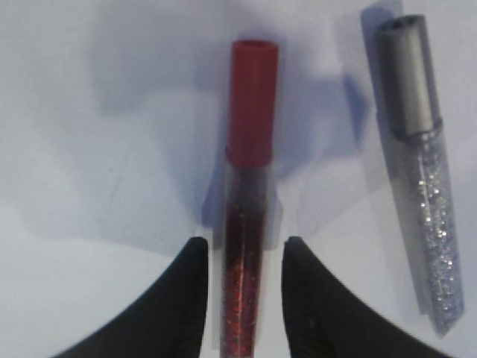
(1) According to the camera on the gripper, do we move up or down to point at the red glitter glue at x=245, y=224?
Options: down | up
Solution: up
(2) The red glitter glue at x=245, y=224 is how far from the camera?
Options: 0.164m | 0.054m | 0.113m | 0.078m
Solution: 0.113m
